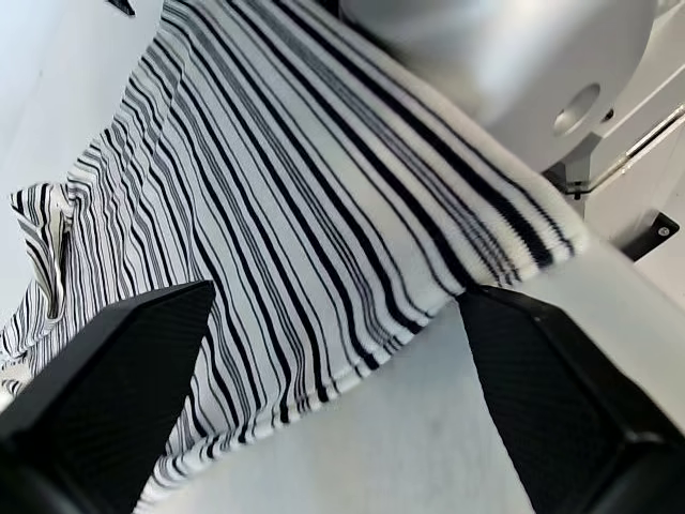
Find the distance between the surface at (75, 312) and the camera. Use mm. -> About 268 mm.
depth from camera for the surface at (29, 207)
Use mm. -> 304 mm, roughly.
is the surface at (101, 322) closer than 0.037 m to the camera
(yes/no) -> no
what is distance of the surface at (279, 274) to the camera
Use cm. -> Its depth is about 13.5 cm.
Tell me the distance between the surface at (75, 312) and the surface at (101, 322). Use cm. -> Just about 26.9 cm.
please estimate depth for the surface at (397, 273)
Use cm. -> Somewhere near 10.0 cm.
